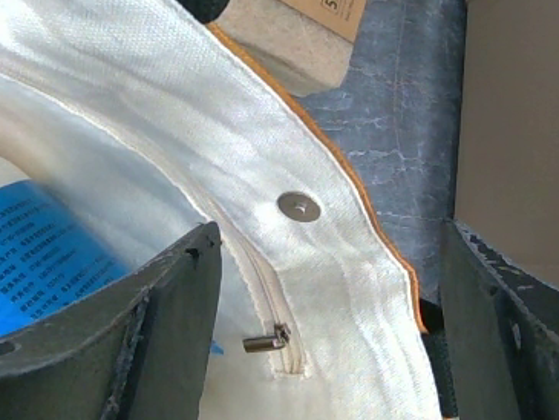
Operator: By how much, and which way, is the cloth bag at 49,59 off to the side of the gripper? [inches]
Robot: Left by 2.7 inches
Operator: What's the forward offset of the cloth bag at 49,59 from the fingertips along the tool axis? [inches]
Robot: 1.3 inches
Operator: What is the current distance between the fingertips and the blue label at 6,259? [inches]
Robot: 4.1 inches
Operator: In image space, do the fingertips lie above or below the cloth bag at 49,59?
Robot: Below
